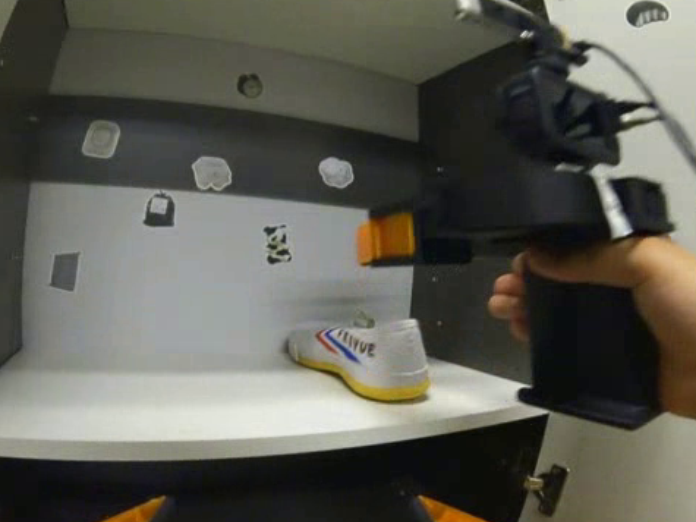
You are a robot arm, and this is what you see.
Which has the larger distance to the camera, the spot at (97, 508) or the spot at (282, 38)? spot at (282, 38)
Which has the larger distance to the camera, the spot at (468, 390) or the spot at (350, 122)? spot at (350, 122)
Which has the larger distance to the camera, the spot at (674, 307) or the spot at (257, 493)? spot at (257, 493)
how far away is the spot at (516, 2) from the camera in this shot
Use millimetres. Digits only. 443
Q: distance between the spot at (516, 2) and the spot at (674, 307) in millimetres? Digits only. 472
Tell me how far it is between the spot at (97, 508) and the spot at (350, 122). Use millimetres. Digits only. 591
